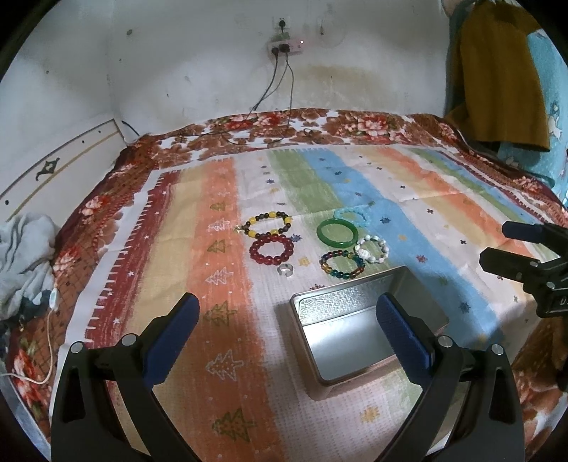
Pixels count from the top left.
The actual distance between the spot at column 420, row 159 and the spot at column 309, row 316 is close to 82.9 cm.
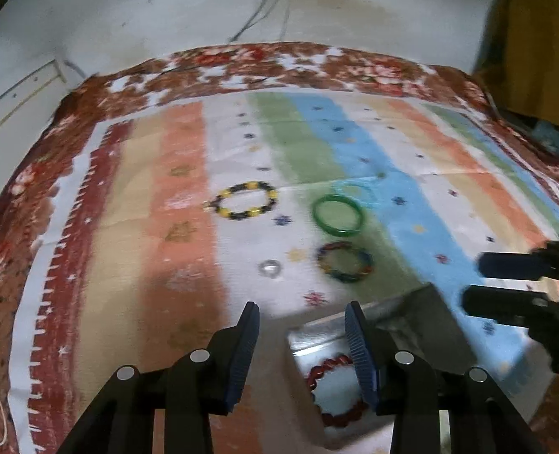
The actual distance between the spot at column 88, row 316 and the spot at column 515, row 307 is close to 37.6 cm.
